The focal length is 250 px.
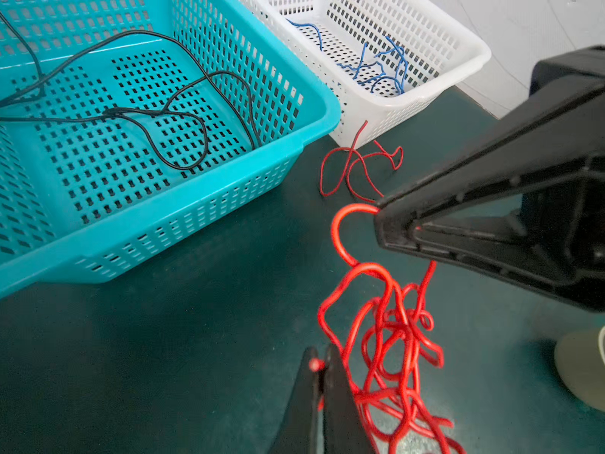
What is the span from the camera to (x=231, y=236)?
0.845 feet

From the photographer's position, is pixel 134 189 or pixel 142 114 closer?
pixel 134 189

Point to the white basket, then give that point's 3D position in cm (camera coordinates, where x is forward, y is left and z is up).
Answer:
(450, 80), at (26.7, -16.4, 15.1)

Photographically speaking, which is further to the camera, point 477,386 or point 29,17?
point 29,17

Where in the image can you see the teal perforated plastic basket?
[194,220]

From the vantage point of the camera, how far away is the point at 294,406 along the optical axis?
6.6 cm

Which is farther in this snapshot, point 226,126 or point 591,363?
point 226,126

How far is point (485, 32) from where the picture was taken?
1.440ft

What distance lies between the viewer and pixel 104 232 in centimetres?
13.5

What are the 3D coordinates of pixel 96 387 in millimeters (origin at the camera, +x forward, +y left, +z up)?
(191, 143, -105)

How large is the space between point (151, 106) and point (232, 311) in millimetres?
250

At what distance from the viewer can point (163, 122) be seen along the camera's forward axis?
303 millimetres

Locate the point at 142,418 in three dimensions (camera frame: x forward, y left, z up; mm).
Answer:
(187, 109, -123)

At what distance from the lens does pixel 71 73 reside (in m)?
0.31

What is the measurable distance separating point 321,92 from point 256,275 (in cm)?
16.5

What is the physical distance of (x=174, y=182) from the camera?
271mm

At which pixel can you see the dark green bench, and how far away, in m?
[156, 354], 0.205 m

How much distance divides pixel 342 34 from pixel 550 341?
52.8 centimetres

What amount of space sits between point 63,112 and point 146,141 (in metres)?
0.10

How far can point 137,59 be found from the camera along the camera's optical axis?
0.34 m
